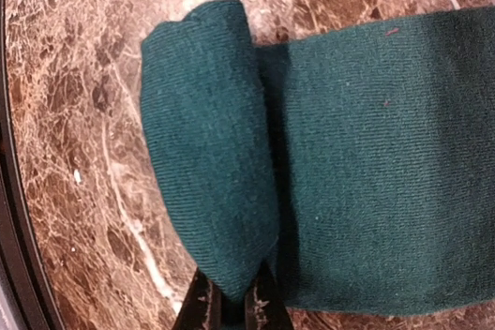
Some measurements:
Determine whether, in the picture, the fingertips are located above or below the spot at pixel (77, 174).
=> below
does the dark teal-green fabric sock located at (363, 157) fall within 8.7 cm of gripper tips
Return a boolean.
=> true
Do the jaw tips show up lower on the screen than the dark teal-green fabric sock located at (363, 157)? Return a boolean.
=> true
